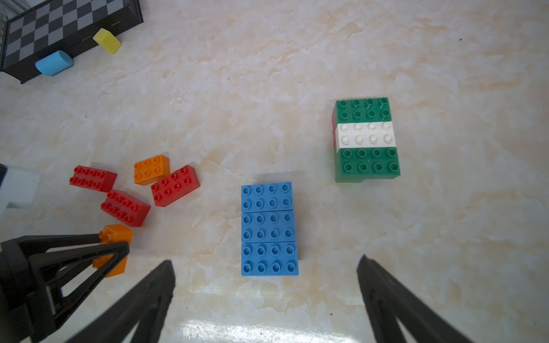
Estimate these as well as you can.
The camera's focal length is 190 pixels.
Query: Could you work out how far sideways the hand has to go to line up with the red lego brick seen at [180, 183] (inches)? Leave out the unit. Count right as positive.
Result: -5
Query: Along the approach direction, how far must the gripper still advance to reach the red lego brick seen at [180, 183] (inches)? Leave out the unit.
Result: 7
Query: From where this photo was taken, how far away is the blue block seen at [266, 226] (inches)? Leave out the unit.
Result: 9
Query: How far must you still advance to be level with the blue lego brick seen at [267, 259] (inches)? Leave out the unit.
Result: 3
